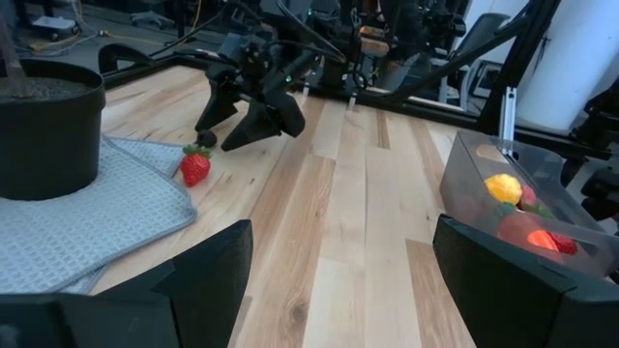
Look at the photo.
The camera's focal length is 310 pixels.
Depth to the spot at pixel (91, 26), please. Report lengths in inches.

Maybe 148.8 inches.

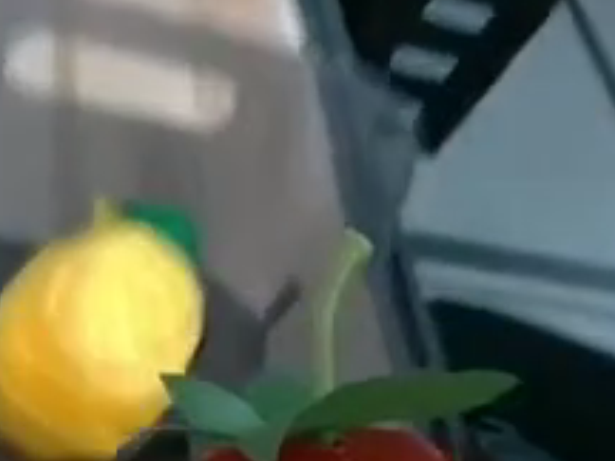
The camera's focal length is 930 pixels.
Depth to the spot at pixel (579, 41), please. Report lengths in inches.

Maybe 109.2 inches.

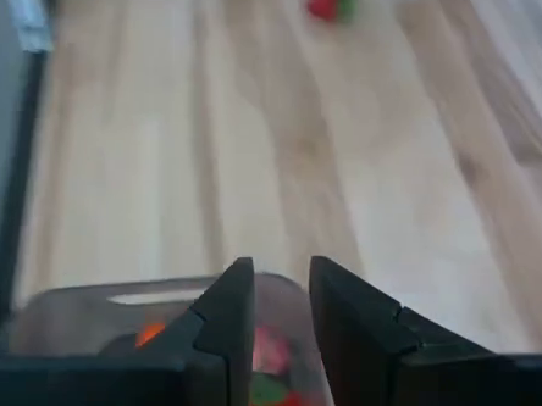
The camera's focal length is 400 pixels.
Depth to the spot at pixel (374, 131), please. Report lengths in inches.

Maybe 12.3 inches.

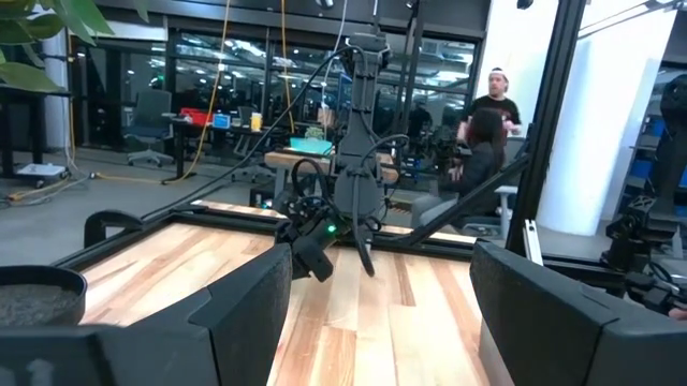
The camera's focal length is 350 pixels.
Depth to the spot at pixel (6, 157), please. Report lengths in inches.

Maybe 130.4 inches.

